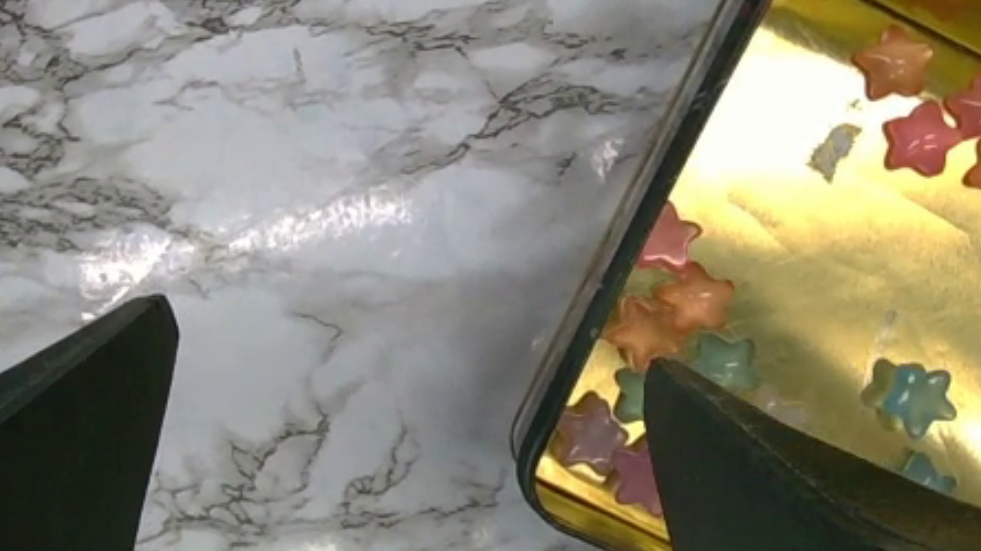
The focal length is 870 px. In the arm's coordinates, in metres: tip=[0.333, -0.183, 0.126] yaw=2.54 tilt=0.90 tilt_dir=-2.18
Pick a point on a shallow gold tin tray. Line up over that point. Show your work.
Shallow gold tin tray: pixel (865, 263)
Spot straight below the gripper: (415, 347)
Offset right in the image ≈ 0.132 m
Offset up in the image ≈ 0.024 m
Image right, in the arm's axes = (cos(yaw), sin(yaw)) = (cos(2.54), sin(2.54)) = (-0.824, 0.566)
Image up, in the arm's axes = (-sin(yaw), cos(yaw)) = (-0.566, -0.824)
Move = offset right × image right + offset up × image up = 0.132 × (-0.824, 0.566) + 0.024 × (-0.566, -0.824) = (-0.122, 0.055) m
New position = tip + move = (0.333, -0.183) + (-0.122, 0.055) = (0.211, -0.128) m
Length of the move = √((-0.122)² + 0.055²) = 0.134 m
Lined up already (within 0.02 m)? 0.134 ≥ 0.02, so no
